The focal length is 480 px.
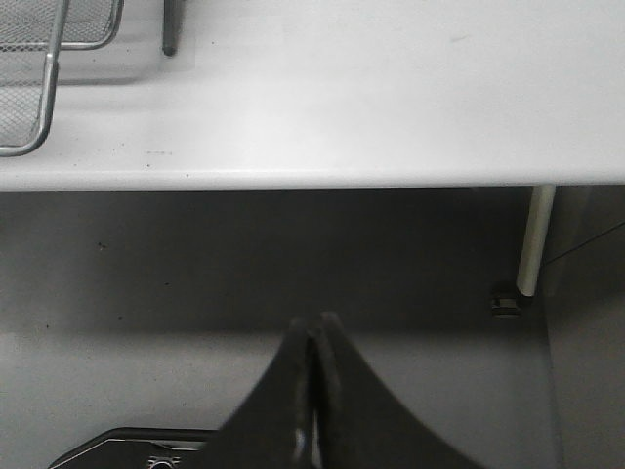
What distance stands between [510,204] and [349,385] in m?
1.125

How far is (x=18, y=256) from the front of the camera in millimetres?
1173

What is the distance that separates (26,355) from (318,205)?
749mm

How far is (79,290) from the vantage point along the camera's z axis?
1139 millimetres

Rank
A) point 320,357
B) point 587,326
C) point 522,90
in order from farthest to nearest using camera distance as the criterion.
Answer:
point 587,326 > point 522,90 > point 320,357

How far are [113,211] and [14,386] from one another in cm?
44.4

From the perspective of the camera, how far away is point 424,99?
390 millimetres

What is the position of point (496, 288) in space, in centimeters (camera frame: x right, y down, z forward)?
(41.2, 14.4, 106.5)

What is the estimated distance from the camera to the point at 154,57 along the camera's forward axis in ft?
1.349

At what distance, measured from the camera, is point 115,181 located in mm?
382

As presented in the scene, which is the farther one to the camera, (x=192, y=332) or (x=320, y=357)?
(x=192, y=332)

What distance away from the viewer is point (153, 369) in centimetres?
107.4

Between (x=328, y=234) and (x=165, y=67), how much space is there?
0.754 metres

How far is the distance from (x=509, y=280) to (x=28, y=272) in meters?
1.116

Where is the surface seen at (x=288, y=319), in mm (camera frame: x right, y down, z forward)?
(-47, 216, 1085)

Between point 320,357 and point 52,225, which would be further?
point 52,225

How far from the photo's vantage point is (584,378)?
792 millimetres

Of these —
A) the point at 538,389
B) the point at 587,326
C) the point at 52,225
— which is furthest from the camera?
the point at 52,225

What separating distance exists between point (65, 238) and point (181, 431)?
1.766ft

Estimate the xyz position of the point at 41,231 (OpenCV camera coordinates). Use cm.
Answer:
(-65.4, 1.9, 118.5)

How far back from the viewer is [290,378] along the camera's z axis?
83 millimetres

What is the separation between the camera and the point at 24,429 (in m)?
1.053

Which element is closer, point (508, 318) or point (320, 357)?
point (320, 357)
